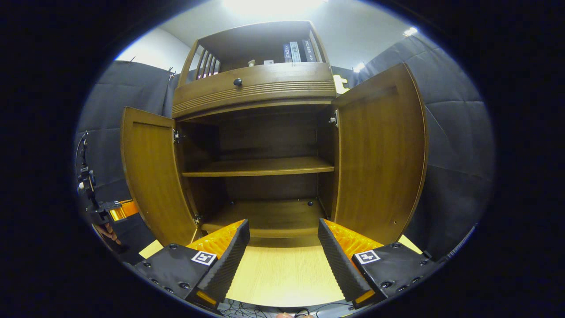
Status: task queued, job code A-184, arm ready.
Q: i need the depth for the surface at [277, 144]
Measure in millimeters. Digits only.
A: 726
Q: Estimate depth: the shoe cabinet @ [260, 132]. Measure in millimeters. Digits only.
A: 717
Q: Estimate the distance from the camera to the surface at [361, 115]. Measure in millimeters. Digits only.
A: 239
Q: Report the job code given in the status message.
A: A-184
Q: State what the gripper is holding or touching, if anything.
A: The gripper is open and isn't holding anything.
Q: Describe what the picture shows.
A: A fisheye view from a gripper with two black and orange fingers facing a brown wooden cabinet with both doors open and empty shelves inside, with dark curtains on either side.
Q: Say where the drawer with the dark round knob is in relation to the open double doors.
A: Above the open doors
